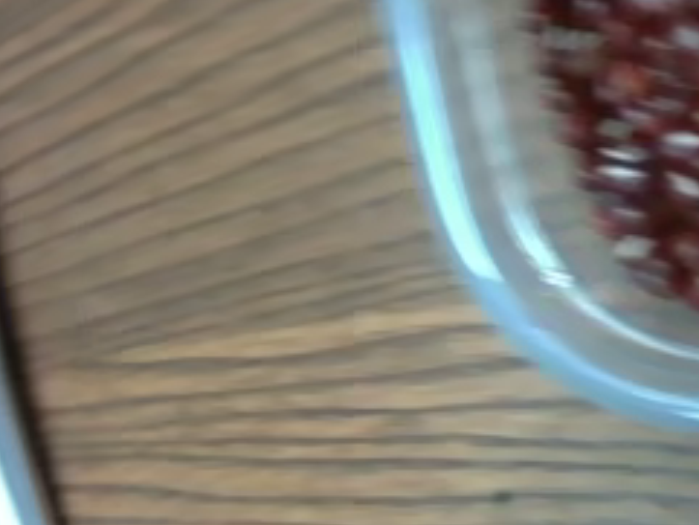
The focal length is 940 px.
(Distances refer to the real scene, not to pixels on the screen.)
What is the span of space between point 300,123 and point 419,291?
1.96 inches

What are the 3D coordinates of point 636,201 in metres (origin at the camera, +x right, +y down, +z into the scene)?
(0.043, -0.009, 0.136)

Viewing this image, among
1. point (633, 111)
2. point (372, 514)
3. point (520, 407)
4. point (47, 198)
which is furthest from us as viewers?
point (47, 198)

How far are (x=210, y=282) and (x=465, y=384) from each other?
0.075 m

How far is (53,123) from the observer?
0.276 metres

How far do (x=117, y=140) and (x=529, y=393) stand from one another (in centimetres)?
13.0

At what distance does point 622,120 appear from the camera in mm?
137

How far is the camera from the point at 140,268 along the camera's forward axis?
26.3 cm

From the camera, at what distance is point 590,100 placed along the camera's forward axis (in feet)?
0.455

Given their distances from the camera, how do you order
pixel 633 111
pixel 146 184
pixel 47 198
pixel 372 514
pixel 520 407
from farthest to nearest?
pixel 47 198, pixel 146 184, pixel 372 514, pixel 520 407, pixel 633 111

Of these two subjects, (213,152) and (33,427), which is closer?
(213,152)

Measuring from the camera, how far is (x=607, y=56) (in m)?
0.138

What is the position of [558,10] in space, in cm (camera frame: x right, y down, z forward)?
(3.1, -3.8, 13.9)

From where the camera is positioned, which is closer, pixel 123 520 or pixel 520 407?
pixel 520 407

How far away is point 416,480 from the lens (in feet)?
0.724

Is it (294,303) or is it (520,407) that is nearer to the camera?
(520,407)

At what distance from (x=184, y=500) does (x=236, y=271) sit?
6.6 cm

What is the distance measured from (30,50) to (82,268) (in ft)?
0.199

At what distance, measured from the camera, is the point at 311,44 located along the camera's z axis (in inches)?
8.88

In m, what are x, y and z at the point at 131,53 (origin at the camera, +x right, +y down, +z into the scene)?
(-0.054, -0.053, 0.257)

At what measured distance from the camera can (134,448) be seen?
0.271 meters

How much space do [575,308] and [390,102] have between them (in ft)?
0.338

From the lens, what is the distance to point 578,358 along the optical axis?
11.6 centimetres
